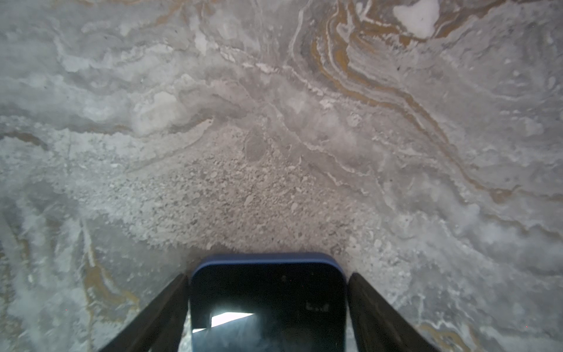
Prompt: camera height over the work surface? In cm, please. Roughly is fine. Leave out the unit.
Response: 10

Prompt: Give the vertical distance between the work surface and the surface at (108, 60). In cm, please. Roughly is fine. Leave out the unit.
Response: 0

